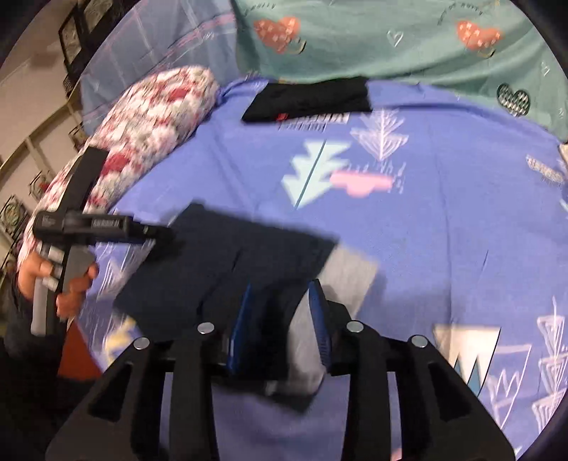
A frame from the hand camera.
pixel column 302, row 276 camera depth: 15.3 centimeters
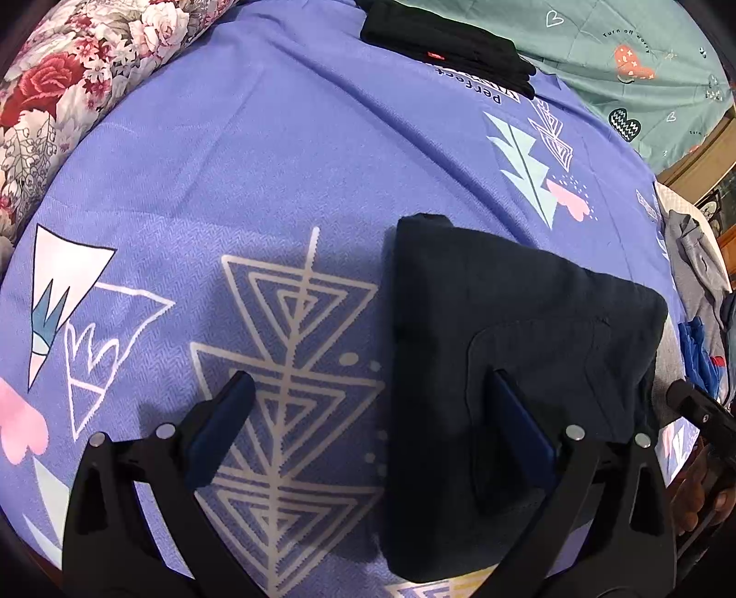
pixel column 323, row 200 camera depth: 16.8 centimeters
